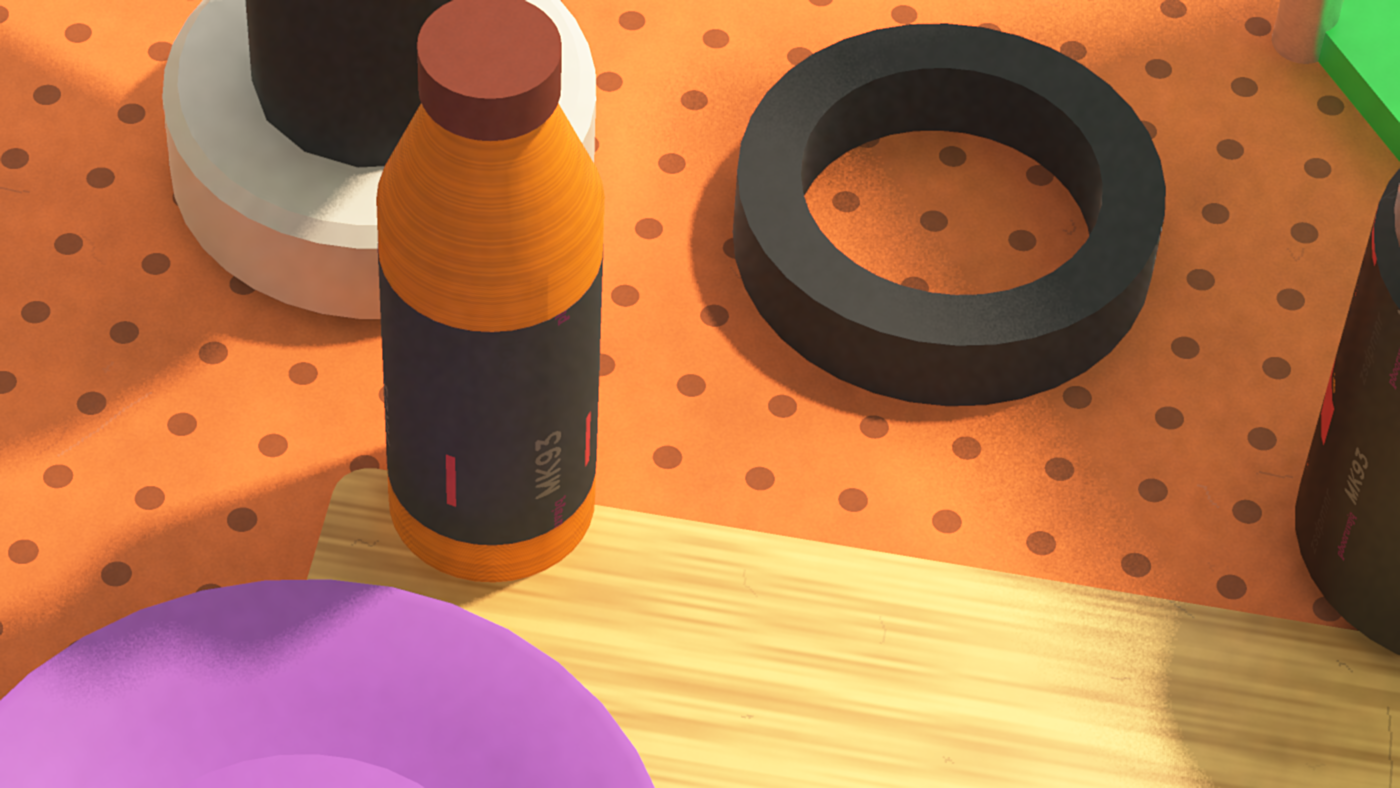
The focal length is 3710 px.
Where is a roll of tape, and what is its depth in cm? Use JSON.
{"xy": [931, 327], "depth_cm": 90.1}
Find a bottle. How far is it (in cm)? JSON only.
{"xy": [490, 301], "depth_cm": 79.5}
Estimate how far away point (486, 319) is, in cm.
80.0
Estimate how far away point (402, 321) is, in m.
0.814
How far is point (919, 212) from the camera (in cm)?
95.5
